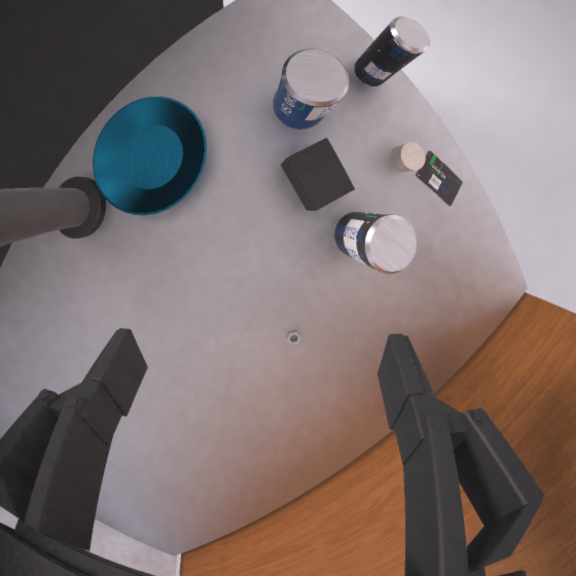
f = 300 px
Prompt: depth of the nut at <293, 333>
Options: 27.6 cm | 43.9 cm
Response: 43.9 cm

Prompt: Looking at the fingertips, which is closer: the card at <439, 178> or the can at <376, 240>?
Options: the can | the card
Response: the can

Prompt: Would the gripper have to move left or right to meet the nut at <293, 333>?
Options: right | left
Response: right

Prompt: Give me the side offset to the cylinder at <407, 157>, measured from the fingertips.
Options: left: 17.3 cm | right: 17.3 cm
Response: right: 17.3 cm

Prompt: How far does the hand need to go straight ahead to be even with the box at <317, 175>?
Options: 27.3 cm | 63.4 cm | 41.6 cm
Response: 27.3 cm

